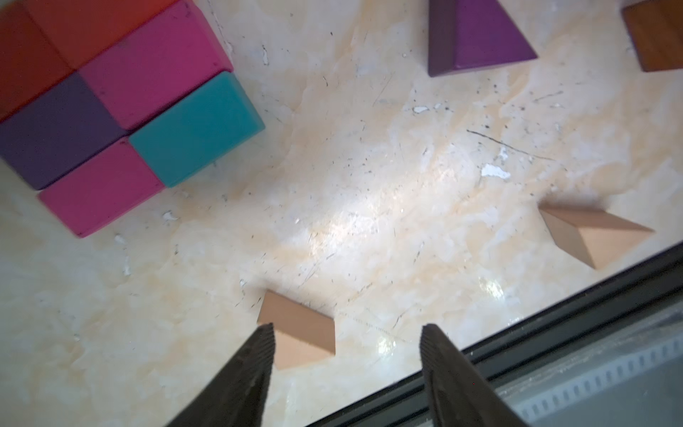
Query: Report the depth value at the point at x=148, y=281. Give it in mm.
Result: 164 mm
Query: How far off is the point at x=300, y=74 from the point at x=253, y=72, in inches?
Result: 1.0 in
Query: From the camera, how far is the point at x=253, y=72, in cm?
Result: 12.9 cm
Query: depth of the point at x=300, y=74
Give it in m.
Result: 0.131 m
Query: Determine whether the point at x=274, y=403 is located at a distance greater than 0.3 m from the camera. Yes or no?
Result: no
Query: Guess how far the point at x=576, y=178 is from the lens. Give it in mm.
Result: 167 mm
